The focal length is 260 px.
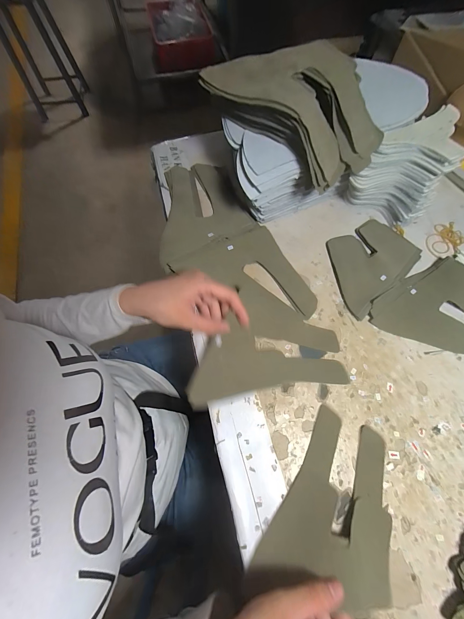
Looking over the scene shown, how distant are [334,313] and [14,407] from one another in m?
0.34

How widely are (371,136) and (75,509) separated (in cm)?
43.8

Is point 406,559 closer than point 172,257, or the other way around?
point 406,559

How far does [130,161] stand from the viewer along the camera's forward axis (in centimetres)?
169.6

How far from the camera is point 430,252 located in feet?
1.27

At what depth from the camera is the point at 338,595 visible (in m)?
0.22

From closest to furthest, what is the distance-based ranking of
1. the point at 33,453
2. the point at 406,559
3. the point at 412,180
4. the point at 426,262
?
the point at 33,453, the point at 406,559, the point at 412,180, the point at 426,262

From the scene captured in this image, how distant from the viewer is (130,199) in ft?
5.29

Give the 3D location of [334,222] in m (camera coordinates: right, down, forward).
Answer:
(0.163, -0.137, 0.413)

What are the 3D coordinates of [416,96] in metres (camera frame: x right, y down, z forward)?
(0.243, -0.280, 0.340)

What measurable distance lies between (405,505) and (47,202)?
204.7 cm

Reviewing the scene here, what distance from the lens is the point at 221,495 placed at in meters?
0.42

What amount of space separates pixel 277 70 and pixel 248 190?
0.13 meters

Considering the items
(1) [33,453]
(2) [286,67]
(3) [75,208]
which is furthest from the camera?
(3) [75,208]

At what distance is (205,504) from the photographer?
41.4 centimetres

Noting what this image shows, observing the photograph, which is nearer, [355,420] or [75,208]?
[355,420]

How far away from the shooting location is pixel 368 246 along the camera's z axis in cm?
39.0

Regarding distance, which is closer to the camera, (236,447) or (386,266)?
(236,447)

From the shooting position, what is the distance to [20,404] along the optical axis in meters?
0.18

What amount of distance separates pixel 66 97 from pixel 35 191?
0.79m

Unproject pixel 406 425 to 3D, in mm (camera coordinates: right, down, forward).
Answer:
(205, 136, 305)

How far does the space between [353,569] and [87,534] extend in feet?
0.77

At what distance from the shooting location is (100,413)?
23.0 cm
